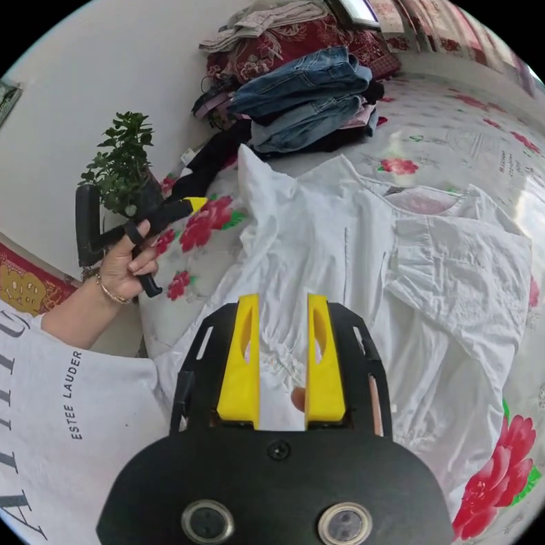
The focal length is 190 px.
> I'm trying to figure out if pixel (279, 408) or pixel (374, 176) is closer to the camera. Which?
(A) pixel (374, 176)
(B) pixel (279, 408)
(B) pixel (279, 408)
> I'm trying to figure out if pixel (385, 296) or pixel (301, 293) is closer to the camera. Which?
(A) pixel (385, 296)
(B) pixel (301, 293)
(A) pixel (385, 296)
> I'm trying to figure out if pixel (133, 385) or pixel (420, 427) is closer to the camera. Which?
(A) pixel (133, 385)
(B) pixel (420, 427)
(B) pixel (420, 427)
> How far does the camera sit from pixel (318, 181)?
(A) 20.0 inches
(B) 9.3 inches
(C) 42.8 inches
(A) 20.0 inches
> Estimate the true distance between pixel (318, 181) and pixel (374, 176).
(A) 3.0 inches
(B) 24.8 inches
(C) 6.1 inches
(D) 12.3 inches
(C) 6.1 inches
